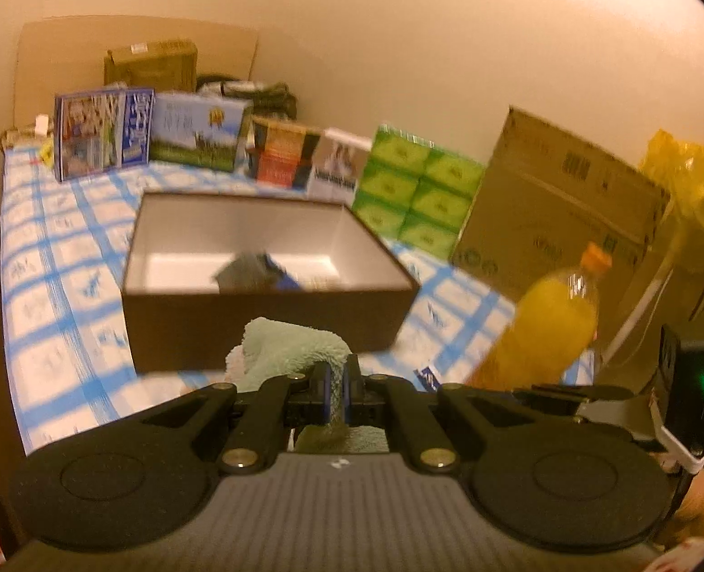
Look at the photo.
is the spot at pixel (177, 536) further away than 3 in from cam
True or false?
false
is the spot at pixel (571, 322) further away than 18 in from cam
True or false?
false
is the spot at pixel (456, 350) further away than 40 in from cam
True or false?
false
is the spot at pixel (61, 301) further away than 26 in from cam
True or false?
false
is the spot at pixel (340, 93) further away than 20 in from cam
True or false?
true
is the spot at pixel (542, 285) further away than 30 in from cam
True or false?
false
